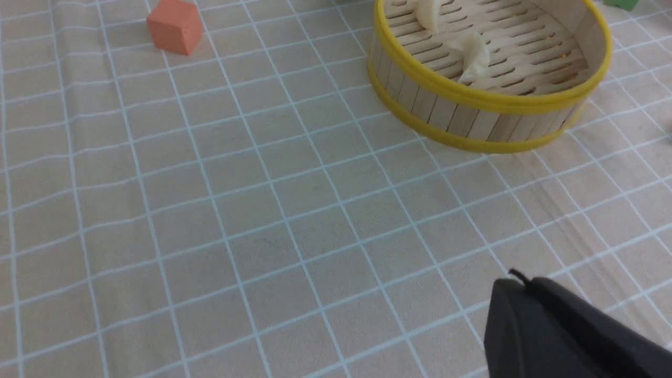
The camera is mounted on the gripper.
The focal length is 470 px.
The image puts the surface at x=414, y=307 at a depth of 34.3 cm.
The surface at x=198, y=135 and the surface at x=463, y=144 are 23.4 cm apart.
Of the surface at x=612, y=100 and the surface at x=133, y=208, the more distant from the viewpoint is the surface at x=612, y=100.
From the lens, the surface at x=564, y=43 is about 47.8 cm away.
The distance between the lens and the surface at x=198, y=135 is 41.3 cm.
The distance from the surface at x=612, y=100 to the surface at x=133, y=208 is 46.4 cm.
The surface at x=414, y=307 lies at a distance from the surface at x=564, y=43 of about 31.9 cm.
